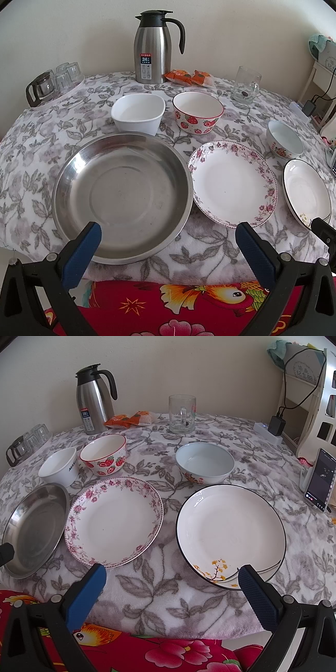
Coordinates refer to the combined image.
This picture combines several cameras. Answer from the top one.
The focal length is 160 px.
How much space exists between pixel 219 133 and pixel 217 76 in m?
0.408

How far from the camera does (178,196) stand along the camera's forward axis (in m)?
0.249

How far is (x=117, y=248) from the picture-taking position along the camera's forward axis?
20.5 cm

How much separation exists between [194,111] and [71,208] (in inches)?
13.86

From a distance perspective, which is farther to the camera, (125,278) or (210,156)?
(210,156)

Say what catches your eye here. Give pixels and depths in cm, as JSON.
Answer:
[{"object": "big steel plate", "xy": [121, 196], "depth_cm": 25.7}, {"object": "pink-flower plate", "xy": [232, 181], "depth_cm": 27.9}]

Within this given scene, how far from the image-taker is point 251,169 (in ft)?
0.965

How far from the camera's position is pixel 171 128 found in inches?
14.10

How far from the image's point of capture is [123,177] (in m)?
0.279

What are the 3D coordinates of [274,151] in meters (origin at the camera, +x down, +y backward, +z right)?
(-0.041, -0.312, 0.251)

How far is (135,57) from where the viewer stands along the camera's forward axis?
1.422 feet

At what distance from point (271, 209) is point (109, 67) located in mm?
757

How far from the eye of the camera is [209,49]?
0.497 meters

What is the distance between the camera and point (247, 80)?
39.5 centimetres

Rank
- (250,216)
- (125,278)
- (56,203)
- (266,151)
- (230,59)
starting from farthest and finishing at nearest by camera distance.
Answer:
(230,59), (266,151), (250,216), (56,203), (125,278)

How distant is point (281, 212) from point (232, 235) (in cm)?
12.5

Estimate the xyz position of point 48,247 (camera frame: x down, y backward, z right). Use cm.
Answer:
(13.3, -18.9, -20.8)

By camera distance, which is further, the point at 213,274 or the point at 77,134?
the point at 77,134
